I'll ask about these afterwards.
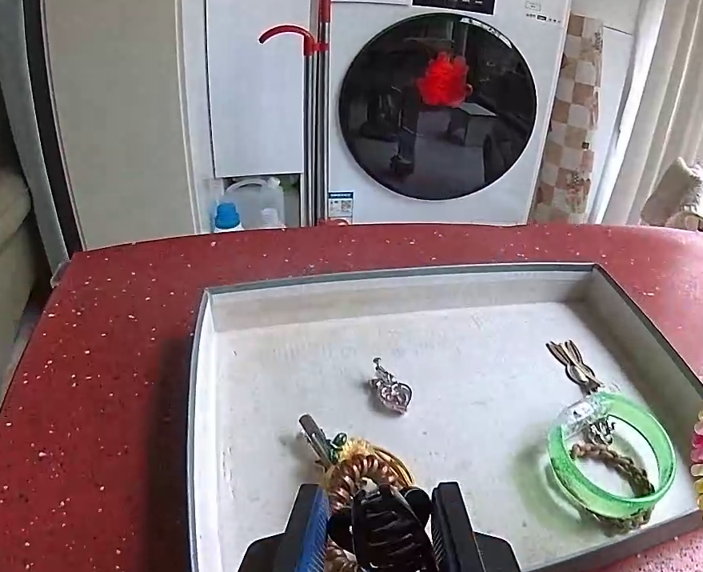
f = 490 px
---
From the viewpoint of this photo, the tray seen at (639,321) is 0.306 m away.
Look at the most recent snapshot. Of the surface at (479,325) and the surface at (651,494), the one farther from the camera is the surface at (479,325).
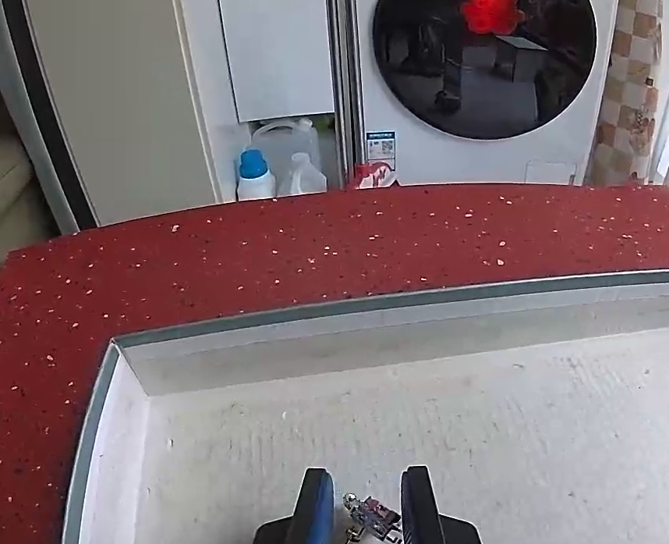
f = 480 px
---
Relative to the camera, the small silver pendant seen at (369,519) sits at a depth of 0.140 m.
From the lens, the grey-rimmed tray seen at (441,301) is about 0.172 m away.
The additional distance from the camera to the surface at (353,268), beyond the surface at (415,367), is 0.060 m.
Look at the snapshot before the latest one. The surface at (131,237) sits 0.960 m from the camera.
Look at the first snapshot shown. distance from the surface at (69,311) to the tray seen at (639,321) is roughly 0.432 m
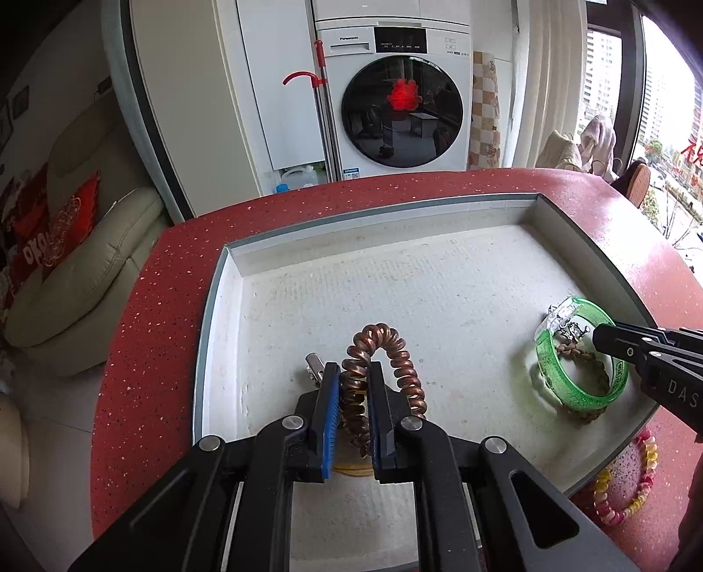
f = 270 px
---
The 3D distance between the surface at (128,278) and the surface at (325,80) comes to 0.811 m.
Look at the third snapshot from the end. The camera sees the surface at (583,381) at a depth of 0.289 m.
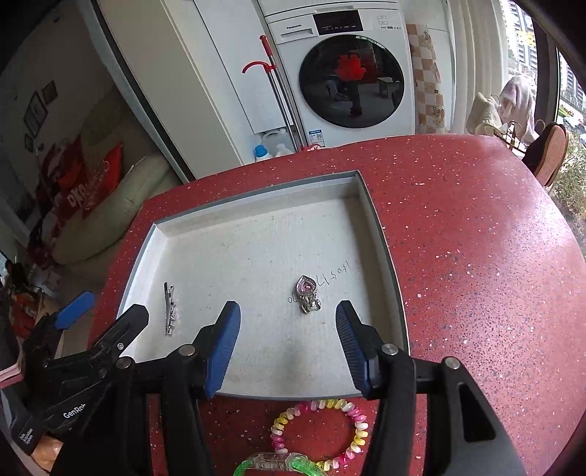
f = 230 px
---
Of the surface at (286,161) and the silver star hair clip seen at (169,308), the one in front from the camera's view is the silver star hair clip seen at (169,308).
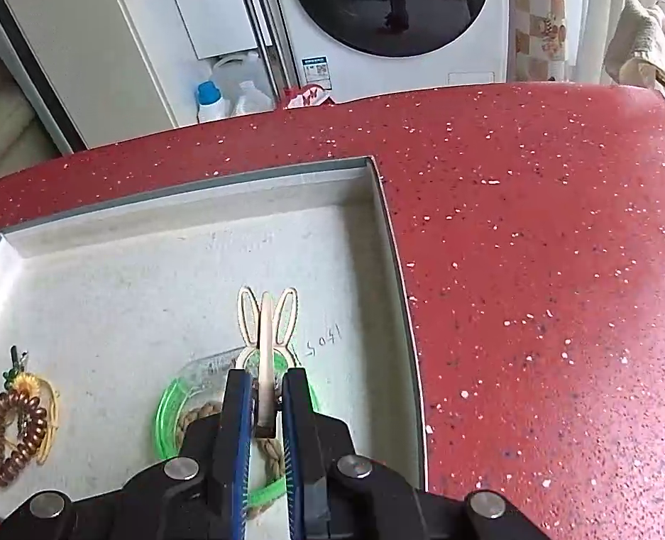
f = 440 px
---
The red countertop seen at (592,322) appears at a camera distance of 0.208 m.
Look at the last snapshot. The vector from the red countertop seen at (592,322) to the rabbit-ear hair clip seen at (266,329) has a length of 0.180 m.
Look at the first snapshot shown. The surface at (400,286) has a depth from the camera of 0.335 m.
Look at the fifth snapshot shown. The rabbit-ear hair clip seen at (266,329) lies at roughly 0.139 m from the camera.
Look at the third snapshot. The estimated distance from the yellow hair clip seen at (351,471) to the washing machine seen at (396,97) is 1.119 m.
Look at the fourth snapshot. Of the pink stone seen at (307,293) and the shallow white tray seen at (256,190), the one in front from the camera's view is the pink stone.
